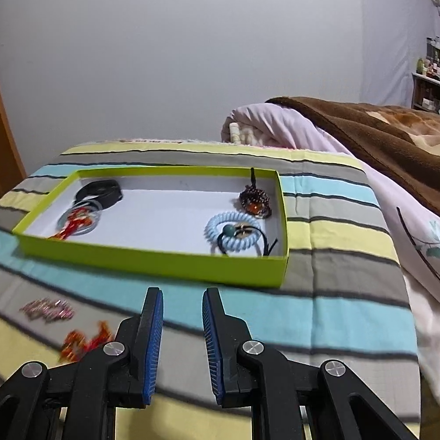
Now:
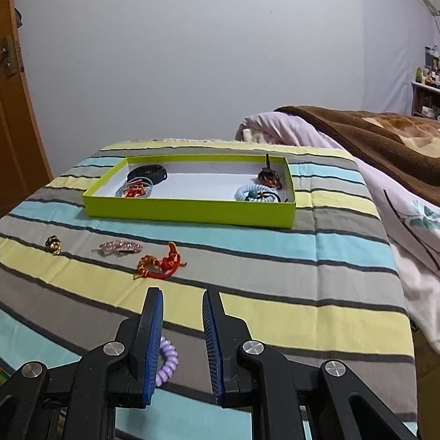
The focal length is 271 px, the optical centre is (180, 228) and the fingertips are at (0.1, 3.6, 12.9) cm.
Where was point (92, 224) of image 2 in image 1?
[26, 268]
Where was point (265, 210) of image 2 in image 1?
[243, 266]
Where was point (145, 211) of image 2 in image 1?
[84, 256]
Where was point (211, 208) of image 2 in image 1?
[165, 259]
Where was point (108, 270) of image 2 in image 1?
[32, 342]
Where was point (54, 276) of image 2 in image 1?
out of view
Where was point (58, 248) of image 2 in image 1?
out of view
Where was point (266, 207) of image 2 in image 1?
[244, 263]
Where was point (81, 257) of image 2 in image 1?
[8, 317]
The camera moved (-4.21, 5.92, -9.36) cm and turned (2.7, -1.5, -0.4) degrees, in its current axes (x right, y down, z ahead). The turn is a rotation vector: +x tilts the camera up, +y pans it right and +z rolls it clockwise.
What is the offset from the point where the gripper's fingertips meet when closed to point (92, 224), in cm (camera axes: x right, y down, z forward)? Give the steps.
In image 1: (26, 268)
Lens distortion: too large to triangulate
Depth ≈ 35.6 cm
Right of the camera ≈ -12.0 cm
Down from the camera ≈ -0.5 cm
From the fingertips = (right, down, depth) - fingertips = (-12.0, -0.5, 35.6) - (0.1, 3.6, 12.9) = (-12.1, -4.1, 22.7) cm
Would the fingertips close on that exact spot? no
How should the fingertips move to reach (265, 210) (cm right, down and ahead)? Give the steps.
In image 1: (243, 266)
Lens distortion: small
Without the rotation = (243, 266) rotated by (-2.7, 1.5, 0.4) degrees = (251, 280)
Disparity in y = 280 - 210 = 70 px
Pixels from centre = 280 - 228 = 52 px
Depth = (focal length × move down - pixels from centre × move ahead) / disparity = (271 × 5.92 - 52 × (-9.36)) / 70 = (1604.32 - (-486.72)) / 70 = 2091.04 / 70 = 29.9 cm
Right of the camera ≈ 9.7 cm
Down from the camera ≈ -2.1 cm
From the fingertips = (right, down, depth) - fingertips = (9.7, -2.1, 29.9) - (0.1, 3.6, 12.9) = (9.6, -5.7, 17.0) cm
Would the fingertips close on that exact spot? no
